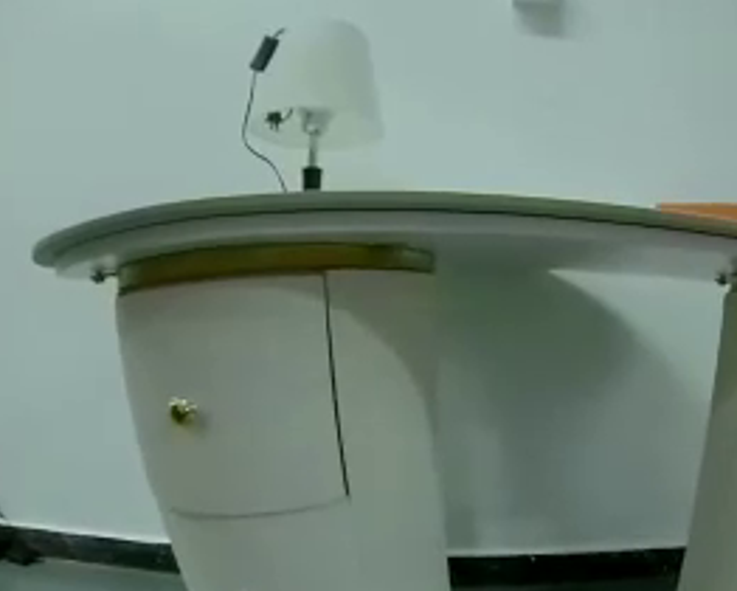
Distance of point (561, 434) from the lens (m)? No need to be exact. 0.79
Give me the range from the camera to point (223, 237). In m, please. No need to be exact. 0.36
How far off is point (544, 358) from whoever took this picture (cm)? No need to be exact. 80
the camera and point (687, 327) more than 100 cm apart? No.
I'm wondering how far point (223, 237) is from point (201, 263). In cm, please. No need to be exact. 7
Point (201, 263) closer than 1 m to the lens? Yes.
